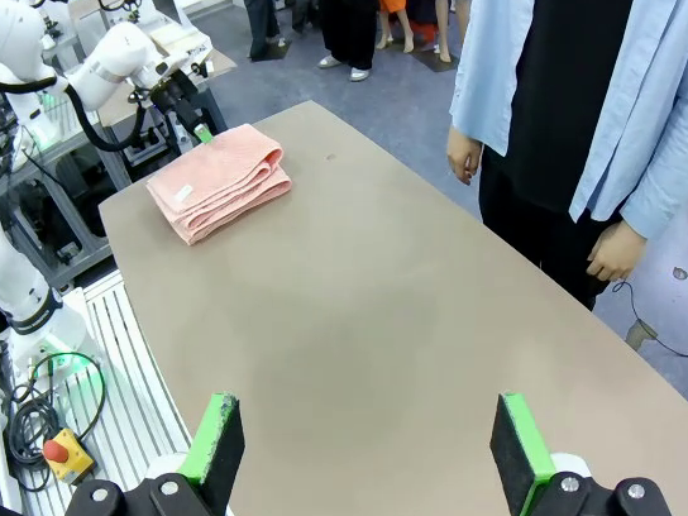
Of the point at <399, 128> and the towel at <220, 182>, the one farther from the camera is the point at <399, 128>.
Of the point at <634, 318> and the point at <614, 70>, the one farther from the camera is the point at <634, 318>.
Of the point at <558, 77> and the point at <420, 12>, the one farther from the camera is the point at <420, 12>.
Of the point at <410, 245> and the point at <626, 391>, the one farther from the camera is the point at <410, 245>.
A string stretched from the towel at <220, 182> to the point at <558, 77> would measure 25 inches.
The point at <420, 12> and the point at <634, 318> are 104 inches apart.
